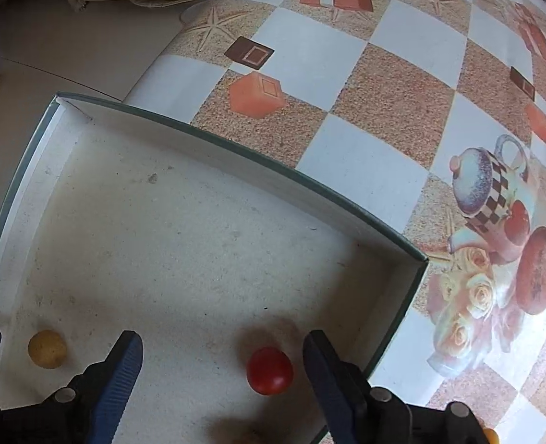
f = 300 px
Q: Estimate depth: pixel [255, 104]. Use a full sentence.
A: From the lens, pixel [255, 104] is about 158mm away.
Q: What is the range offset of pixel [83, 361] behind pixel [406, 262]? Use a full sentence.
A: Subtracting the depth of pixel [406, 262] from that of pixel [83, 361] gives 22mm.
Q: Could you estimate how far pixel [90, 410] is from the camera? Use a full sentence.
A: The camera sees pixel [90, 410] at a depth of 57mm.
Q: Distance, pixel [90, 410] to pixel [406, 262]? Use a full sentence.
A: The distance of pixel [90, 410] from pixel [406, 262] is about 125mm.
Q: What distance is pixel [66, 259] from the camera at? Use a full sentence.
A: Along the camera's viewing axis, pixel [66, 259] is 148mm out.
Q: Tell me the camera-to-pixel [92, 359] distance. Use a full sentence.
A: The distance between the lens and pixel [92, 359] is 136mm.
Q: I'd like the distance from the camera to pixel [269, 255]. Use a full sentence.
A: The z-distance from the camera to pixel [269, 255] is 139mm.
